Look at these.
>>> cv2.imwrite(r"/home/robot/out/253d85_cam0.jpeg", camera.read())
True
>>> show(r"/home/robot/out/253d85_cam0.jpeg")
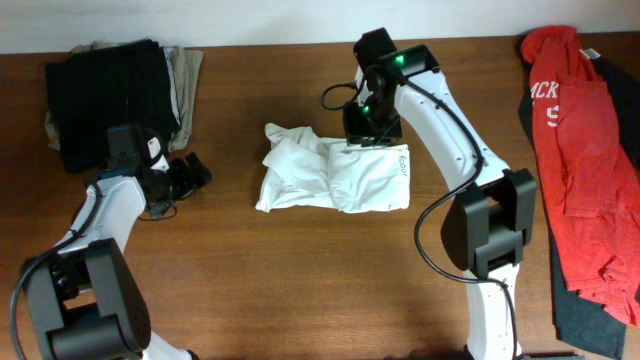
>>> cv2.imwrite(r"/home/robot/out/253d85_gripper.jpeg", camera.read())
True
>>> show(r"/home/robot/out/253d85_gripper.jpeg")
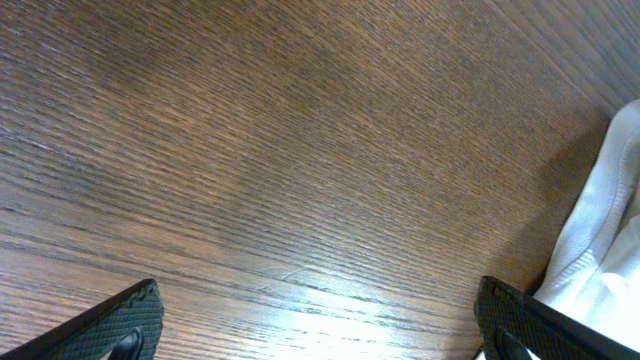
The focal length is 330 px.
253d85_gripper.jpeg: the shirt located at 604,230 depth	188 millimeters.
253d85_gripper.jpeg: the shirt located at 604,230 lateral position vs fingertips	Right by 166 millimeters.
